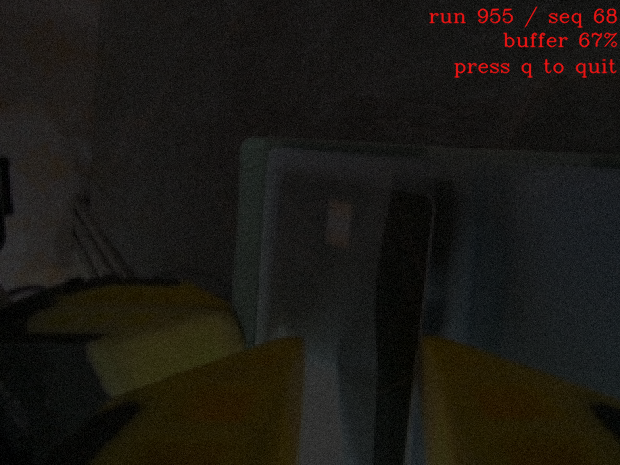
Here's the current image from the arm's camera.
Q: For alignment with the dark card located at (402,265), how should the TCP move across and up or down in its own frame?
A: Right by 0.4 inches, up by 0.5 inches.
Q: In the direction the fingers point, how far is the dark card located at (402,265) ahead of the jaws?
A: 0.7 inches.
